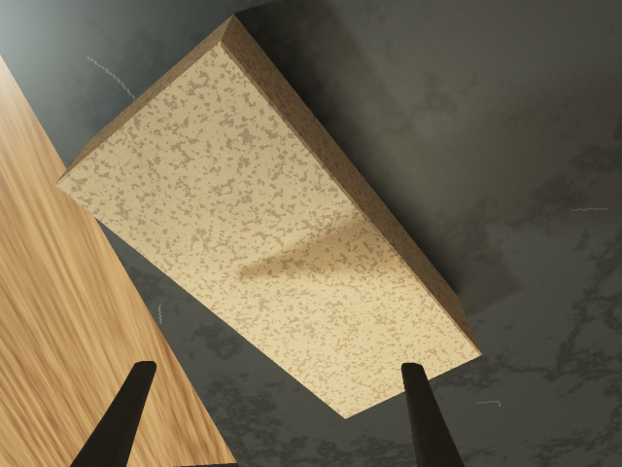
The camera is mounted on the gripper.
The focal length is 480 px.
**how far is the box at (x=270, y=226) in front of gripper along the direction its pointing
Reply in plain English.**
The approach depth from the fingertips to the box is about 3.3 centimeters.

**How far to the side of the end effector does the box lie? Reply in plain English.**
The left/right gap between the gripper fingers and the box measures 0.4 centimeters left.

**In a straight line, how far is the surface at (x=362, y=207) from the fingertips? Reply in plain English.**
The surface at (x=362, y=207) sits 5.3 centimeters from the gripper's fingertips.

**Please check if the fingers are aligned to the surface at (x=461, y=108) within 4 centimeters. Yes or no?**
no

**Give the along-axis distance from the fingertip plane to the surface at (x=461, y=108). Reply in plain English.**
The gripper's remaining advance to be level with the surface at (x=461, y=108) is 6.9 centimeters.

